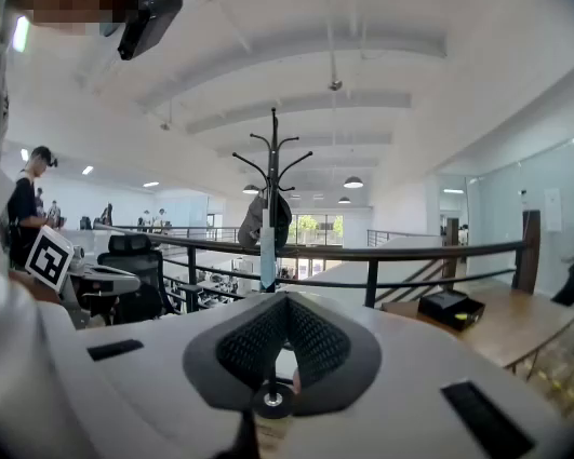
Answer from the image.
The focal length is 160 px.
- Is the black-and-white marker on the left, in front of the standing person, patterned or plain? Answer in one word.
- Patterned
- How far from the camera would you say the umbrella located at (268, 247) is? I need it in mm.
- Around 711 mm
- Report the depth value at the point at (253, 149). I need it in mm.
- Around 4734 mm
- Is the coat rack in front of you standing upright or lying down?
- The coat rack is standing upright.
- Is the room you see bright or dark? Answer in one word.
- Bright
- what depth is the point at (305, 67) at
I need it in mm.
- Around 1970 mm
- which is nearer, the point at (321, 120) or the point located at (252, 220)
- The point located at (252, 220)
